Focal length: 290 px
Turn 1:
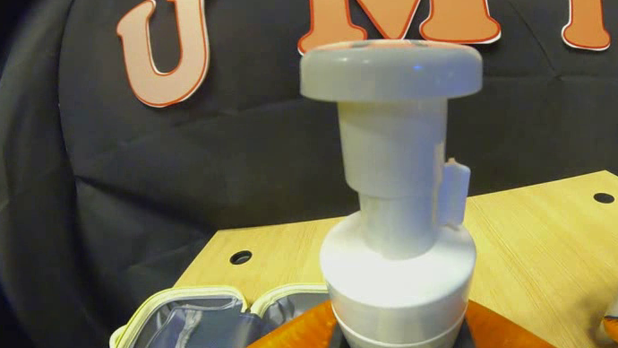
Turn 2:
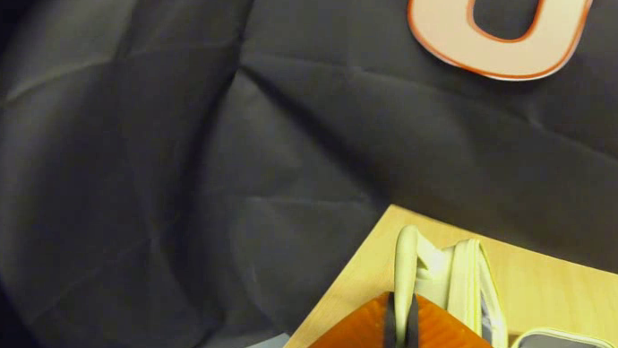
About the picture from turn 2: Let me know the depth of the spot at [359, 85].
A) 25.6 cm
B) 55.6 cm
B
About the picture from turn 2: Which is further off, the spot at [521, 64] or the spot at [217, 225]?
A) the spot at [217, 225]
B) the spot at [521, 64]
A
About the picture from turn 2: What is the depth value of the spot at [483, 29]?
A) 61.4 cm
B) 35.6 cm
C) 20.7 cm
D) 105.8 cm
B
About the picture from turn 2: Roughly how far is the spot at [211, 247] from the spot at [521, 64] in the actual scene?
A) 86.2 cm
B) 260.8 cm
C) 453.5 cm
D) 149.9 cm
A
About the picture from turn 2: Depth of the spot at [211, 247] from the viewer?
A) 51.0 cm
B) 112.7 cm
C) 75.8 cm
C
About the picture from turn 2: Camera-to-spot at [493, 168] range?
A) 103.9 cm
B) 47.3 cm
B
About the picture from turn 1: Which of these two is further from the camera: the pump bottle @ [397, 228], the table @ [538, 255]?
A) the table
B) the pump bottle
A
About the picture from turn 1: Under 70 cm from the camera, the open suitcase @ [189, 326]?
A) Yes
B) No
A
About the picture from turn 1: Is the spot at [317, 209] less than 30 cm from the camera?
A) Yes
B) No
B
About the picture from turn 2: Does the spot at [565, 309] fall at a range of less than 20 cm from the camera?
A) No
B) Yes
A
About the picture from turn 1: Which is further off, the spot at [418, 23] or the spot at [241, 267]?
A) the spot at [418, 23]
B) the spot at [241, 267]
B
